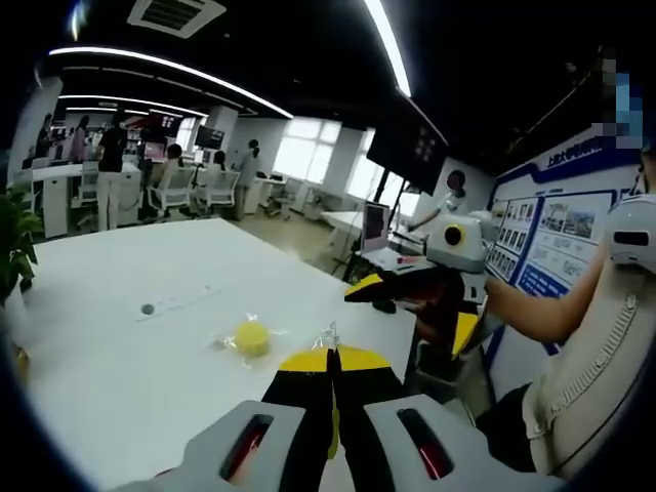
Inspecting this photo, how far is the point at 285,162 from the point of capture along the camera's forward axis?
549.8 centimetres

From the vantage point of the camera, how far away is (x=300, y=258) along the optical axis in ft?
9.916

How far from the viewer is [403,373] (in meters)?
0.483

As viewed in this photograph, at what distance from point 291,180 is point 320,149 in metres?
1.172

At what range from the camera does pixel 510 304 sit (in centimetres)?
23.5

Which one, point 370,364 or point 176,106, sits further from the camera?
point 176,106

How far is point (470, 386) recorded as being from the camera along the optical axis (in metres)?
1.323

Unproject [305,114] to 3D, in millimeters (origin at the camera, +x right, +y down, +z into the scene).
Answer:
(-717, -3564, 5089)

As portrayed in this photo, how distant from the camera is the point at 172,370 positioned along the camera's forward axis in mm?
282

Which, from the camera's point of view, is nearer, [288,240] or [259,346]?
[259,346]

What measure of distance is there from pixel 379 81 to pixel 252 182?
8.994ft

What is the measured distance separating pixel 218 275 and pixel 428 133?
111.2 cm

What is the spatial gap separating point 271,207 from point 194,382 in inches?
183.31

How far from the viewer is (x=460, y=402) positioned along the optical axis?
25.1 centimetres

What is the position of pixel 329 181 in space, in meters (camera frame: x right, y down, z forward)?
(-0.072, -1.582, 5.217)

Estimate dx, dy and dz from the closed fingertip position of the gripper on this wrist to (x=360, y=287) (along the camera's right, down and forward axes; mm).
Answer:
(33, -6, 107)

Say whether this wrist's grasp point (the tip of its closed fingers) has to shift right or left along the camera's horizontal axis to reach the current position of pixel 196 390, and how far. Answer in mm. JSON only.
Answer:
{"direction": "left", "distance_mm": 247}

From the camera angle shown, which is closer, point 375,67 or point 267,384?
point 267,384

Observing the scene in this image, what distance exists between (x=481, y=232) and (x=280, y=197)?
5.030 metres

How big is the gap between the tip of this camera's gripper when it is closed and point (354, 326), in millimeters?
557

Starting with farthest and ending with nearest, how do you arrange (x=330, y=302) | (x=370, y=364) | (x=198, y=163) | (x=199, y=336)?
(x=198, y=163), (x=330, y=302), (x=199, y=336), (x=370, y=364)

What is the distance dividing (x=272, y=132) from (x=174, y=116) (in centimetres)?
370.7

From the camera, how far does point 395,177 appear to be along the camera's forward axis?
4676mm

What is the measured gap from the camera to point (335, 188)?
5193mm

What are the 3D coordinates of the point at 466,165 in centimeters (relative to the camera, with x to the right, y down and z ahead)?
(285.0, -170.6, 374.4)

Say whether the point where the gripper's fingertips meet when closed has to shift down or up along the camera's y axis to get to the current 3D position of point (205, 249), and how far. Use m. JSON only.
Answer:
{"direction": "up", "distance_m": 0.036}

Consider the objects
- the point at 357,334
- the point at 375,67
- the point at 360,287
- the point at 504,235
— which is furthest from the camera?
the point at 504,235
